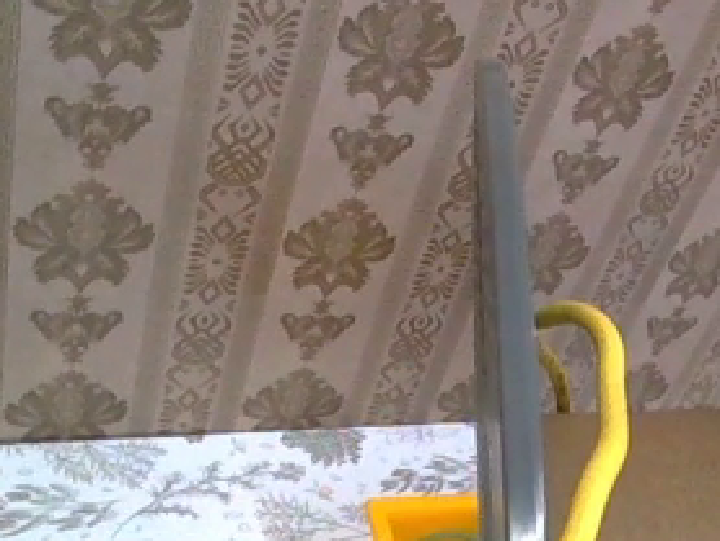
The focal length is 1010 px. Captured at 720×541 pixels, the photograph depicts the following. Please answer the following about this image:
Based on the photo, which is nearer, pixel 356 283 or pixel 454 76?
pixel 454 76

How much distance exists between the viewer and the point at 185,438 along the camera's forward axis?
2.239 feet

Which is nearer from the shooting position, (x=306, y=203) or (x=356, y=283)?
(x=306, y=203)

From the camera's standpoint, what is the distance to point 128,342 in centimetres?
62.3

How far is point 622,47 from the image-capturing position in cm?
57.3

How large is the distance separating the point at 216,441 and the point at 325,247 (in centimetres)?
16.4

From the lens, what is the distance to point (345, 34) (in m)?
0.525

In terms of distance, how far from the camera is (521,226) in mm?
95

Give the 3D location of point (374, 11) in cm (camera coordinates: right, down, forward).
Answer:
(0.9, -12.9, 52.2)

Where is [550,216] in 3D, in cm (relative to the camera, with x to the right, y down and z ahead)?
(12.3, -3.5, 64.5)

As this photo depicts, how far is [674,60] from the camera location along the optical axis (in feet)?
1.927

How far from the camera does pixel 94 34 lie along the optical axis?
1.626 ft

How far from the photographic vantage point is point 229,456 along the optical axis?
0.678m

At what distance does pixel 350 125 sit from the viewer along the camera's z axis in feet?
1.846

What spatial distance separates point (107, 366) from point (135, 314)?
0.043 m

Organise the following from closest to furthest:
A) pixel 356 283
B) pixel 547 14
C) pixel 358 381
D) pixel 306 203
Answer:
1. pixel 547 14
2. pixel 306 203
3. pixel 356 283
4. pixel 358 381

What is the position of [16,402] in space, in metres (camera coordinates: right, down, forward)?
(-0.200, 0.079, 0.630)

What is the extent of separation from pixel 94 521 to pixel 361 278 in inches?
8.40

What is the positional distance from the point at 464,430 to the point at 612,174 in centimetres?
22.9

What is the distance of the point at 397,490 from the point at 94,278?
9.68 inches

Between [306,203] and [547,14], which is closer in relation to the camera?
[547,14]

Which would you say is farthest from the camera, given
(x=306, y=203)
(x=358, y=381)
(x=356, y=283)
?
(x=358, y=381)

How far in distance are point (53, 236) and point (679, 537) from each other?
1.585 ft
